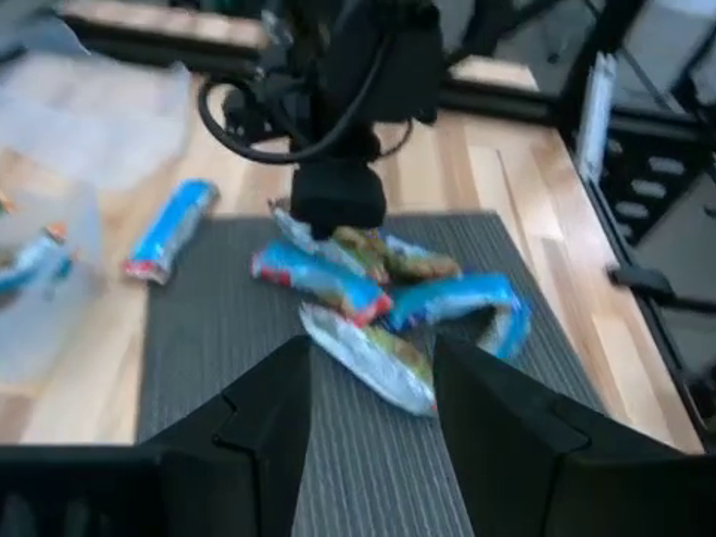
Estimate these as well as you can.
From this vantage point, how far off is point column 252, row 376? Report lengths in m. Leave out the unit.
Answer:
0.081
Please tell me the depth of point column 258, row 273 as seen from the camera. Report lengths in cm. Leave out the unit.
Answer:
41.8
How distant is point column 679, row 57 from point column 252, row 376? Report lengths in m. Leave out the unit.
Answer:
3.736
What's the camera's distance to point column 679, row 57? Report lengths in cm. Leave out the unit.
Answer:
299.6
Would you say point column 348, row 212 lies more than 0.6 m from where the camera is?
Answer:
no
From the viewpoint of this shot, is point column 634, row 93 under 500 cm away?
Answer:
yes
